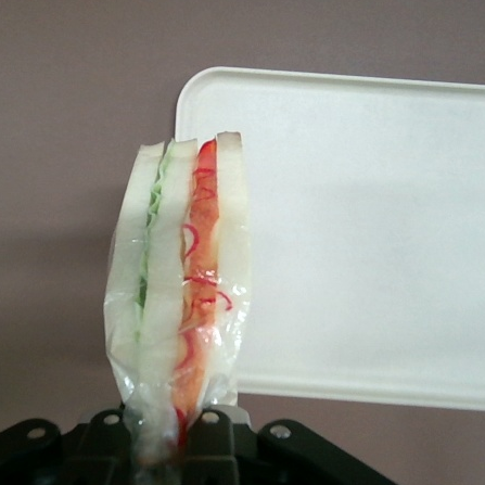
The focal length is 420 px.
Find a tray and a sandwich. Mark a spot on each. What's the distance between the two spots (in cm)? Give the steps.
Tray: pixel (386, 234), depth: about 35.0 cm
Sandwich: pixel (181, 300), depth: about 13.3 cm
Difference across the image: about 16.2 cm
Depth difference = 35.0 - 13.3 = 21.7 cm
Total distance = sqrt(difference across the image^2 + depth difference^2) = sqrt(16.2^2 + 21.7^2) = 27.1 cm
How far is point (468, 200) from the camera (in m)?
0.343
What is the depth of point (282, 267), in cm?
35.7
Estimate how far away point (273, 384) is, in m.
0.376
